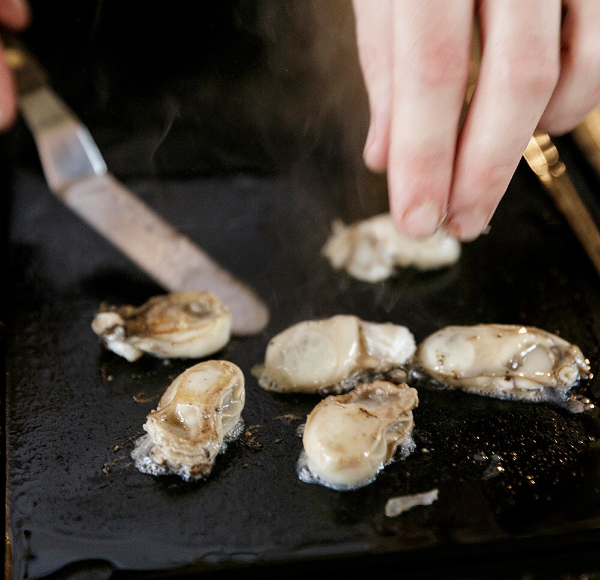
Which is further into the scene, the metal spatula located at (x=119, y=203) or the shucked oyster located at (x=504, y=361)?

metal spatula

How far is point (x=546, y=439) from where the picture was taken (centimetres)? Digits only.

30.2

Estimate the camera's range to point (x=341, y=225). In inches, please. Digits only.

15.5

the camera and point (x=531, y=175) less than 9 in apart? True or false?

False

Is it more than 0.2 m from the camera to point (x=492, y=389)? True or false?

True

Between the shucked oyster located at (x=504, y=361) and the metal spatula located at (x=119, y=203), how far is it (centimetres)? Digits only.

16.0

